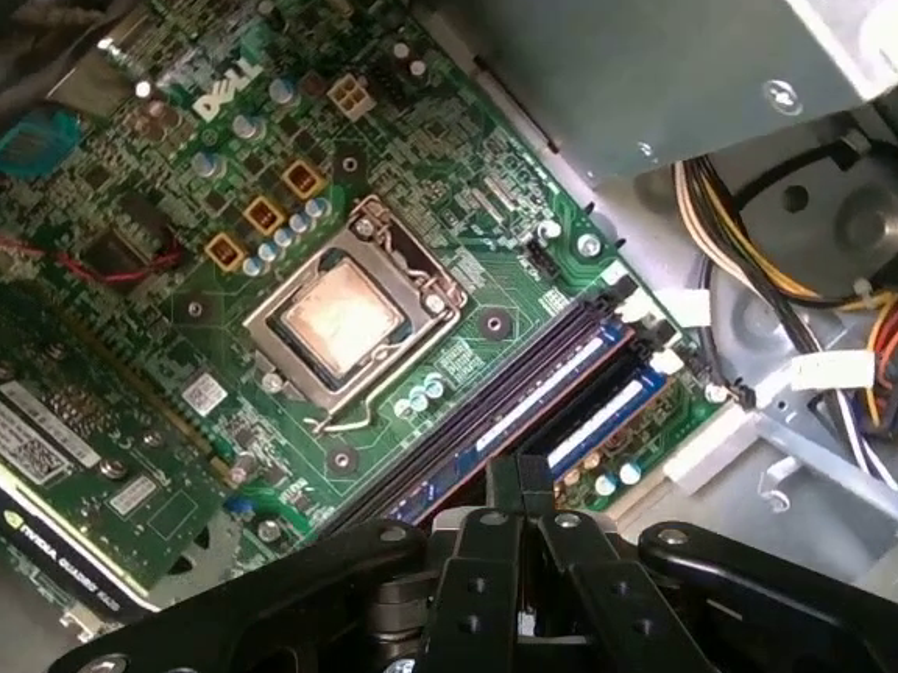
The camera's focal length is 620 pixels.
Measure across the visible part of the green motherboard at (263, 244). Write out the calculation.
Physical size ≈ 17.5 cm
Opposite edges: (9, 467), (461, 72)
Apparent size = √((461 − 9)² + (467 − 72)²) = 600 px
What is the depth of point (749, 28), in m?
0.083
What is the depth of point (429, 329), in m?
0.219
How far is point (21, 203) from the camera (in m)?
0.212
